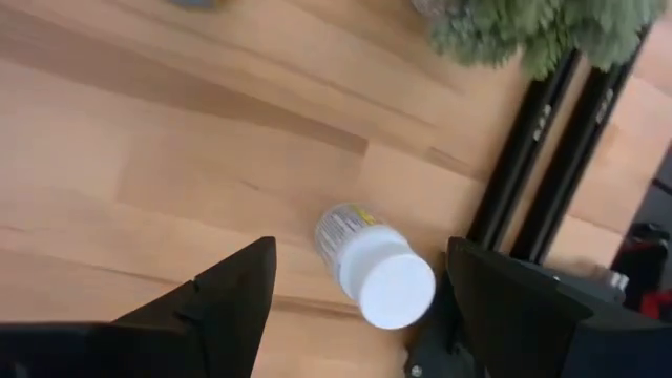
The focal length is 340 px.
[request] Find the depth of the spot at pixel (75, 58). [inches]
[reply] Estimated at 7.8 in.
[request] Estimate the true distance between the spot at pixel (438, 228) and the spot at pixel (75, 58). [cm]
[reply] The distance is about 28.2 cm.
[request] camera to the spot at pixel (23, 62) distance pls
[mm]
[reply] Its depth is about 193 mm.
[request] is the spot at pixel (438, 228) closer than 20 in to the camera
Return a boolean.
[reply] True
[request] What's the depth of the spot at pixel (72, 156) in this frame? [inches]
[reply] I'd estimate 8.2 in.
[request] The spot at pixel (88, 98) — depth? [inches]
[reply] 8.1 in or so.
